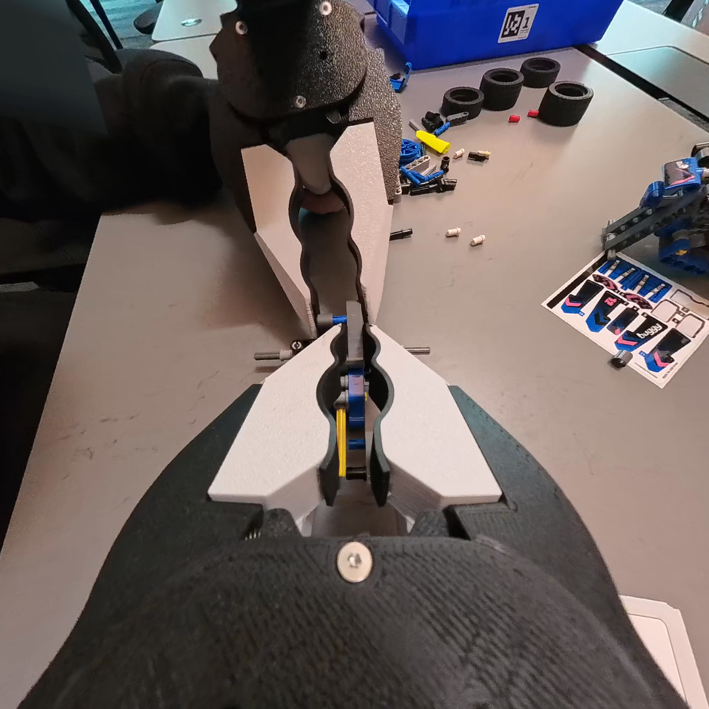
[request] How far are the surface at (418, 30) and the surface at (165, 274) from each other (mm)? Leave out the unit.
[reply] 406
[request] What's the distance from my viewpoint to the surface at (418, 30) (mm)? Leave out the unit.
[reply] 350
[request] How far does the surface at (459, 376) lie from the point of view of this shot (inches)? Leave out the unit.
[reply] 7.1
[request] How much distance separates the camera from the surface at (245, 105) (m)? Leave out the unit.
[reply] 0.146
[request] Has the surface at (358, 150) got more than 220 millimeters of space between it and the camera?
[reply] No.
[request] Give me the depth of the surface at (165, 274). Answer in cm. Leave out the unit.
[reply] 22.9
